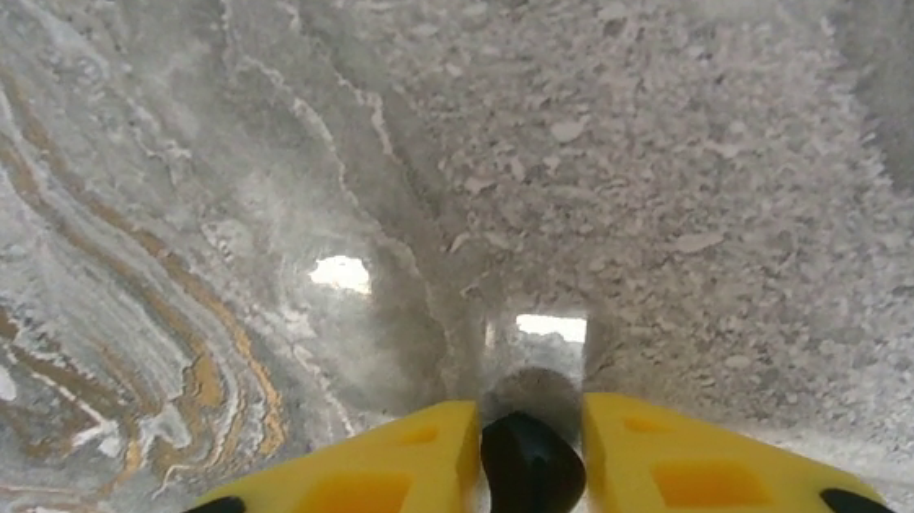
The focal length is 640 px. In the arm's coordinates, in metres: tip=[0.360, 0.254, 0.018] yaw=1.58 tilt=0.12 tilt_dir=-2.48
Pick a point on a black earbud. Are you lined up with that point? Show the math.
Black earbud: pixel (525, 486)
Going straight down, the gripper lands at: (530, 425)
Gap right in the picture ≈ -0.001 m
Gap up in the picture ≈ -0.007 m
Picture right, in the arm's axes = (cos(yaw), sin(yaw)) = (cos(1.58), sin(1.58)) = (-0.009, 1.000)
Picture up, in the arm's axes = (-sin(yaw), cos(yaw)) = (-1.000, -0.009)
Move = gap right × picture right + gap up × picture up = -0.001 × (-0.009, 1.000) + (-0.007) × (-1.000, -0.009) = (0.007, -0.001) m
Target = tip + move = (0.360, 0.254) + (0.007, -0.001) = (0.367, 0.253) m
Distance to move = √(0.007² + (-0.001)²) = 0.007 m
Lined up (within 0.02 m)? 0.007 < 0.02, so yes
